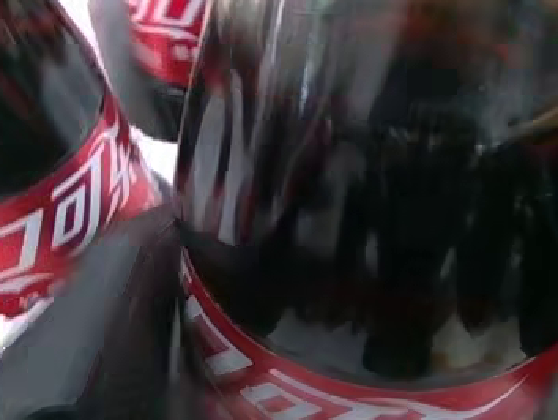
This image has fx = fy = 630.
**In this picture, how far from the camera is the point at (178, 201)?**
It's roughly 7.9 centimeters from the lens.

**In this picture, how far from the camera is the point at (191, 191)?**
It's roughly 7.3 centimeters from the lens.

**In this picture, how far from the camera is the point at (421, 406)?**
It's roughly 6.7 centimeters from the lens.

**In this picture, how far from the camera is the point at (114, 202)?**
It's roughly 11.1 centimeters from the lens.

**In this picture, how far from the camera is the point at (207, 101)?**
It's roughly 6.9 centimeters from the lens.

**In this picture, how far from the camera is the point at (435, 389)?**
It's roughly 6.6 centimeters from the lens.

